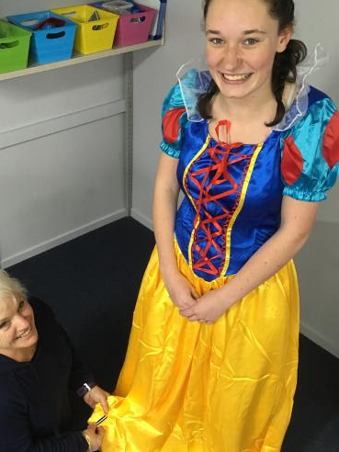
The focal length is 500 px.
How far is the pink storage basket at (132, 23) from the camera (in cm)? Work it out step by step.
Opposite edges: (133, 5), (133, 45)
Actual span ≈ 18.2 cm
Span in the image = 45 - 5 = 40 px
Distance from the camera = focal length × actual span / span in the image = 500 × 18.2 / 40 = 227.5 cm
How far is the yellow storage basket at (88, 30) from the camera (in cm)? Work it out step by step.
Opposite edges: (55, 13), (115, 13)
Actual span ≈ 26.1 cm
Span in the image = 115 - 55 = 60 px
Distance from the camera = focal length × actual span / span in the image = 500 × 26.1 / 60 = 217.5 cm
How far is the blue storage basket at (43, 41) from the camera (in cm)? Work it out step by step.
Opposite edges: (10, 22), (74, 23)
Actual span ≈ 26.5 cm
Span in the image = √((74 - 10)² + (23 - 22)²) = 64 px
Distance from the camera = focal length × actual span / span in the image = 500 × 26.5 / 64 = 207.0 cm
